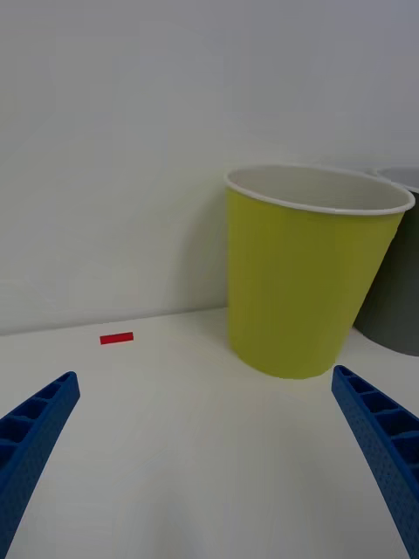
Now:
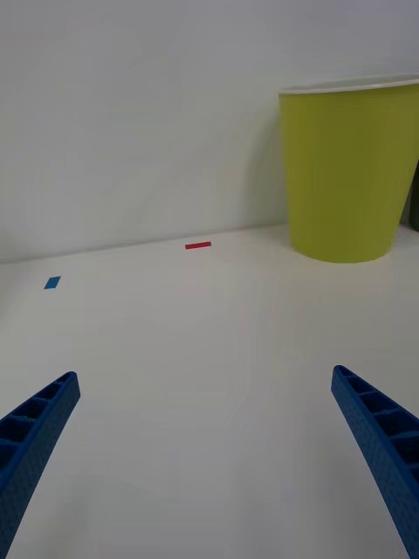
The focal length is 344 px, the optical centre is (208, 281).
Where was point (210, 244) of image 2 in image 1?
[132, 337]
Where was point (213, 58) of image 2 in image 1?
[148, 123]
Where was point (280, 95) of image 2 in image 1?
[230, 189]
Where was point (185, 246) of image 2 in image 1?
[100, 339]
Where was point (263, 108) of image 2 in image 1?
[204, 186]
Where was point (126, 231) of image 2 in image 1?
[19, 315]
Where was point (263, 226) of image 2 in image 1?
[195, 309]
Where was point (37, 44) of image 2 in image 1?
out of view
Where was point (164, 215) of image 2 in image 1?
[73, 298]
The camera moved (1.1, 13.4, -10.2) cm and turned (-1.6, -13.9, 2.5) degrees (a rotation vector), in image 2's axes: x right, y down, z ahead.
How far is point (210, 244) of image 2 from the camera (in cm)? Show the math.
Match in image 1: (132, 337)
Lens distortion: small
With the camera's turn undone = (132, 337) rotated by (1.6, 13.9, -2.5) degrees = (219, 327)
Parallax in y = 327 - 244 = 83 px
Pixels from centre = 327 - 281 = 46 px
Depth = (focal length * move down - pixels from centre * move ahead) / parallax = (344 * 13.4 - 46 * (-10.2)) / 83 = (4609.6 - (-469.2)) / 83 = 5078.8 / 83 = 61.2 cm
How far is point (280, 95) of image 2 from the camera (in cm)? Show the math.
Match in image 1: (230, 189)
Lens distortion: small
With the camera's turn undone = (230, 189) rotated by (1.6, 13.9, -2.5) degrees = (313, 171)
Parallax in y = 171 - 95 = 76 px
Pixels from centre = 171 - 281 = -110 px
Depth = (focal length * move down - pixels from centre * move ahead) / parallax = (344 * 13.4 - (-110) * (-10.2)) / 76 = (4609.6 - 1122) / 76 = 3487.6 / 76 = 45.9 cm
